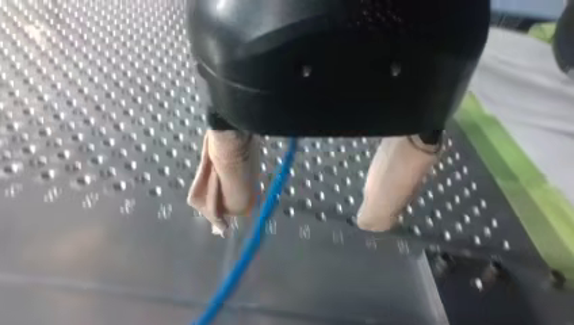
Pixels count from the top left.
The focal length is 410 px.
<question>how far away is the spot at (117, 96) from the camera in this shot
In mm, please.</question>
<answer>316 mm.</answer>
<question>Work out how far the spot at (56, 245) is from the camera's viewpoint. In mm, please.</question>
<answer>198 mm.</answer>
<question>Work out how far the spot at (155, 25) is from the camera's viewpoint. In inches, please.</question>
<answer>17.7 in.</answer>
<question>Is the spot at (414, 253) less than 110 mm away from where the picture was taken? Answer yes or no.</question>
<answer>No.</answer>
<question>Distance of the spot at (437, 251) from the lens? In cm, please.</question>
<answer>24.8 cm.</answer>
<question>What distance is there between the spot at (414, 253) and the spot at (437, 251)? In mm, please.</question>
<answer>17 mm.</answer>
